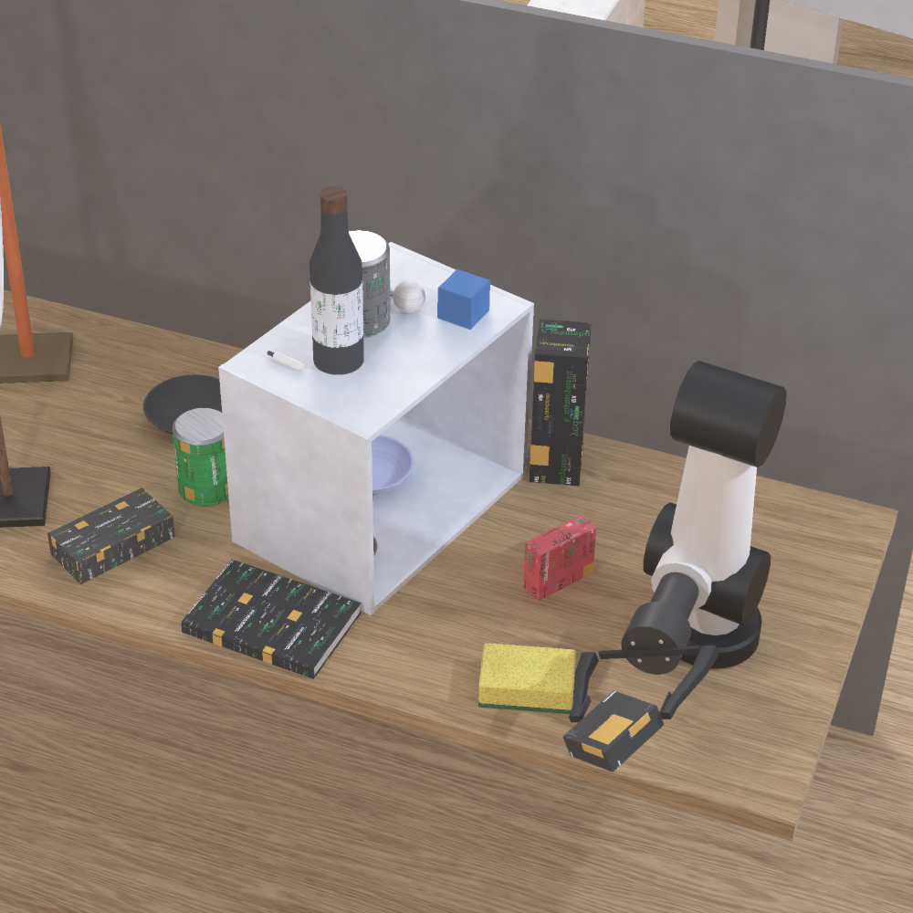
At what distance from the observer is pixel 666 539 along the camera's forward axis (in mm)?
2375

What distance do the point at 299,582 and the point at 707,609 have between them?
19.62 inches

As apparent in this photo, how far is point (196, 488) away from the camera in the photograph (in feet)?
8.538

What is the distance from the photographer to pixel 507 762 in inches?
128.71

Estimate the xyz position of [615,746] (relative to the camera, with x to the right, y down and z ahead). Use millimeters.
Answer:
(166, 302, 2121)

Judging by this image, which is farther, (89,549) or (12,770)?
(12,770)

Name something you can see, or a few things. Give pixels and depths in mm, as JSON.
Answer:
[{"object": "book", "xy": [271, 618], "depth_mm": 2445}, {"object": "ball", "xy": [409, 296], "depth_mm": 2459}]

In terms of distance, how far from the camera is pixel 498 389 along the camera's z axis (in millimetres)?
2616

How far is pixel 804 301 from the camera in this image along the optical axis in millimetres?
2860

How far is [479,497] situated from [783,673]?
468 millimetres

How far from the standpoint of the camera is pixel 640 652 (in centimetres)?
226.4

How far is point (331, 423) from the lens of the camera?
7.619 ft

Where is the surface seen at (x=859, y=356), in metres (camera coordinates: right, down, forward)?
(0.570, -0.141, 2.883)

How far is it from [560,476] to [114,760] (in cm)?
102.1

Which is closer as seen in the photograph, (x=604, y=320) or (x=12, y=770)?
(x=604, y=320)

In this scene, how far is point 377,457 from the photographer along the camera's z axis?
2.685m

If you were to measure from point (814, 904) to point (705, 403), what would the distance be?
3.908 ft

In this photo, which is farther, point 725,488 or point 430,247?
point 430,247
